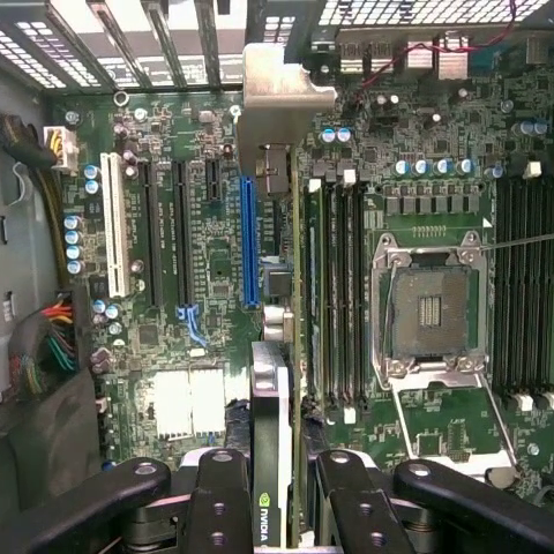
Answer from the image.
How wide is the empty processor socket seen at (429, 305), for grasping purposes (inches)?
Probably around 1.9 inches.
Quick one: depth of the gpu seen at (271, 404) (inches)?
5.3 inches from the camera.
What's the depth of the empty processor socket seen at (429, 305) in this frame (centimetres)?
About 29.4 centimetres.
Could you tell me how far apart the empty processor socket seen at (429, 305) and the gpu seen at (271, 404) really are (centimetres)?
Roughly 19.5 centimetres.
